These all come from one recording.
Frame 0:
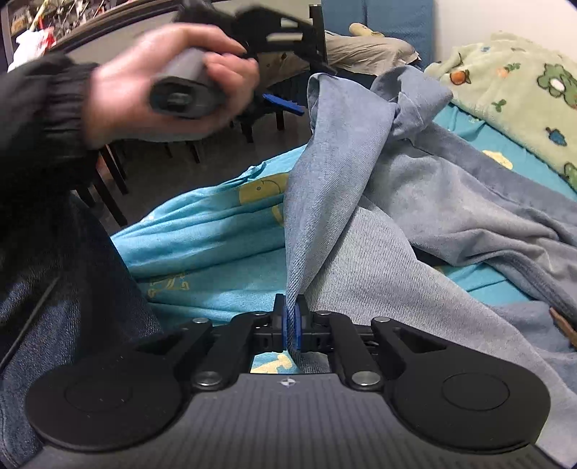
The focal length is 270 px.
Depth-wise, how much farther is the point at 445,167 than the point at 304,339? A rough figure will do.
That's about 14 centimetres.

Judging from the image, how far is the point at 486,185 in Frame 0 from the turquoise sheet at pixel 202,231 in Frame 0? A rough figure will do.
The distance is about 33 centimetres.

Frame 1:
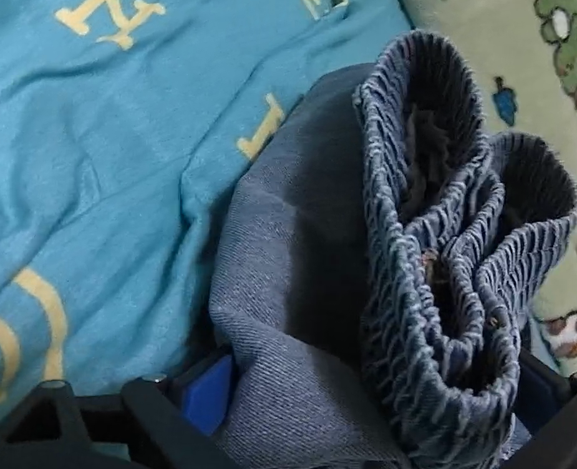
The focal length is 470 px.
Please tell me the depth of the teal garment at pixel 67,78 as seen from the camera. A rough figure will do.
About 16 centimetres.

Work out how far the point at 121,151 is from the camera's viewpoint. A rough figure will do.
Maybe 17 centimetres.

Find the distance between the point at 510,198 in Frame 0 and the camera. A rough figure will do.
24 centimetres or so.

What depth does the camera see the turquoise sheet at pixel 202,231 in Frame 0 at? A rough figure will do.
28 centimetres or so.

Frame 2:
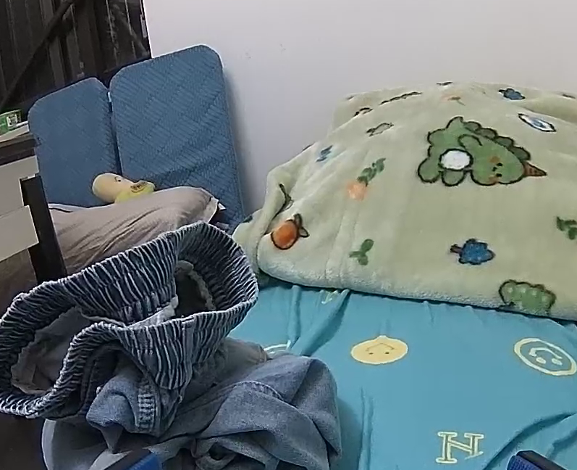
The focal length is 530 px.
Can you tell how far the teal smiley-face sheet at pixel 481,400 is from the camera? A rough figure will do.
About 46 centimetres.

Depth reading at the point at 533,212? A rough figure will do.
Its depth is about 69 centimetres.

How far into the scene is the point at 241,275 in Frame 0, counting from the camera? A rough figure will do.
Estimated at 25 centimetres.

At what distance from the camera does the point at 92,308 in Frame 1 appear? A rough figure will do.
Depth: 14 centimetres.

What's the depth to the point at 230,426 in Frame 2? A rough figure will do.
Somewhere near 35 centimetres.

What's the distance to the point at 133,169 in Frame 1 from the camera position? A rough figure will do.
Estimated at 17 centimetres.

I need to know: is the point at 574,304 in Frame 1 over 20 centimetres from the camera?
Yep.

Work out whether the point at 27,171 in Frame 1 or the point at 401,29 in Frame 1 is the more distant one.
I'd go with the point at 401,29 in Frame 1.

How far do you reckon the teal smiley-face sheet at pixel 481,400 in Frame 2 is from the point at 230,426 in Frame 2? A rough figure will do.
Somewhere around 24 centimetres.

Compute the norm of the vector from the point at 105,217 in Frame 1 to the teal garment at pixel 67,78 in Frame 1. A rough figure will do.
About 6 centimetres, straight-line.

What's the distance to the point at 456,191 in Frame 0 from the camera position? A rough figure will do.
It's 22 centimetres away.

